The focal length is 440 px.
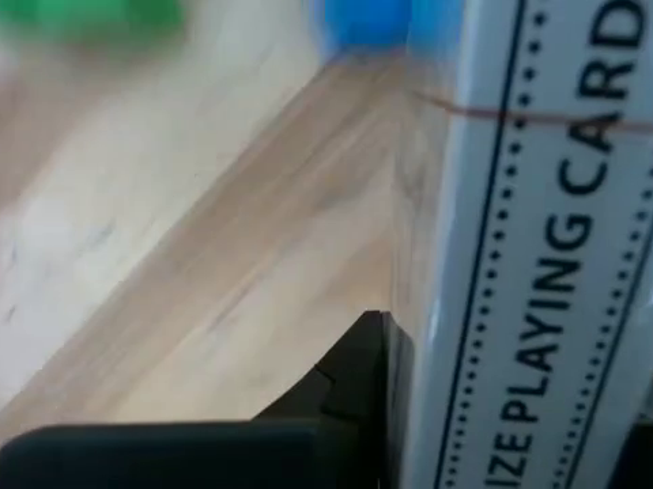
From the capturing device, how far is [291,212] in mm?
138

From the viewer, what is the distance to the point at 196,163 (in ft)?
0.436

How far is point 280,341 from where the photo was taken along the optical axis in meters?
0.150

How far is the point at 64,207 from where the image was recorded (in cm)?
13.5

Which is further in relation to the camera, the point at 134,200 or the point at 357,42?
the point at 134,200

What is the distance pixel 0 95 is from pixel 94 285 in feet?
0.187

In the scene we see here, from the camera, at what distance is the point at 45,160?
0.131 m

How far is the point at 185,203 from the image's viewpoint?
5.36 inches

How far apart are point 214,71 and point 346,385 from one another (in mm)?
97

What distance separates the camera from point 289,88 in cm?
12.8

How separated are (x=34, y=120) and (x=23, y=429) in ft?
0.333

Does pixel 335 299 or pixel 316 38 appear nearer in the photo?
pixel 316 38

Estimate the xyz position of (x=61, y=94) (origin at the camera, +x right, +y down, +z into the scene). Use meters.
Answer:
(-0.071, -0.041, 0.127)

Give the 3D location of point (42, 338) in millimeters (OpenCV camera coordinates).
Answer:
(-88, 30, 147)

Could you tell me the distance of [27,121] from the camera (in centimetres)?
12.8

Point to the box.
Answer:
[553,258]

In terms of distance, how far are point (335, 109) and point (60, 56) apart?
0.074 metres

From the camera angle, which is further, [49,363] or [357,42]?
[49,363]
